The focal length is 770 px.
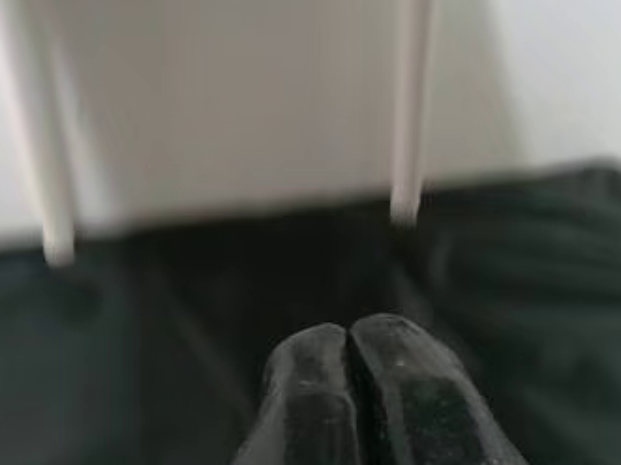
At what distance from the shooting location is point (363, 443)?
7.0 centimetres

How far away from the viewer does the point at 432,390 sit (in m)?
0.07

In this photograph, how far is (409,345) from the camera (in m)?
0.08

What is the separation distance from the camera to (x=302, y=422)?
0.230ft

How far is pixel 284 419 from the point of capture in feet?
0.23

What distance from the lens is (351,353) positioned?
0.09 metres

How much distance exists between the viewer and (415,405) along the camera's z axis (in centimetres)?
7.0
